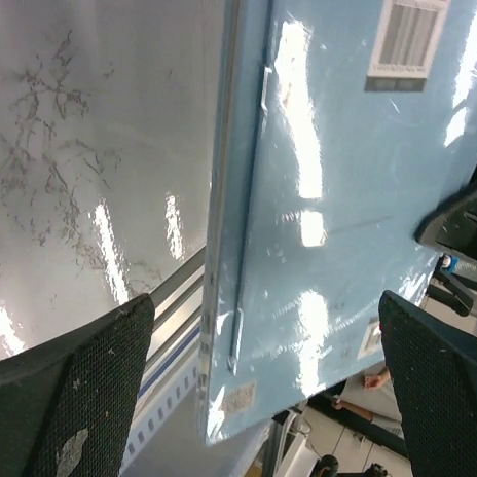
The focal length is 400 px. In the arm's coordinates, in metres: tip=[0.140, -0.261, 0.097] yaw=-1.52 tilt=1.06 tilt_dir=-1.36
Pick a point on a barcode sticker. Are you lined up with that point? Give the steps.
Barcode sticker: pixel (411, 25)
Spot straight below the gripper: (254, 295)
Gap right in the image ≈ 0.067 m
Gap up in the image ≈ 0.080 m
Image right, in the arm's axes = (cos(yaw), sin(yaw)) = (cos(-1.52), sin(-1.52)) = (0.051, -0.999)
Image up, in the arm's axes = (-sin(yaw), cos(yaw)) = (0.999, 0.051)
Move = gap right · image right + gap up · image up = 0.067 · (0.051, -0.999) + 0.080 · (0.999, 0.051) = (0.083, -0.063) m
Target = tip + move = (0.140, -0.261) + (0.083, -0.063) = (0.223, -0.324) m
Length of the move = √(0.083² + (-0.063)²) = 0.104 m
Lined up (within 0.02 m)? 0.104 ≥ 0.02, so no
